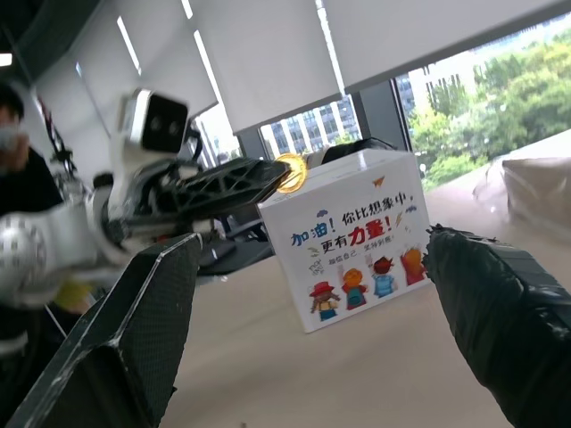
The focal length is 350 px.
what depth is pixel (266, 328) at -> 0.405m
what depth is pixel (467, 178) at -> 0.616m
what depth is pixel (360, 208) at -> 0.339m
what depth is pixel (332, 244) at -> 0.341m
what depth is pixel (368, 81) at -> 0.949m
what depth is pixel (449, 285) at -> 0.088m
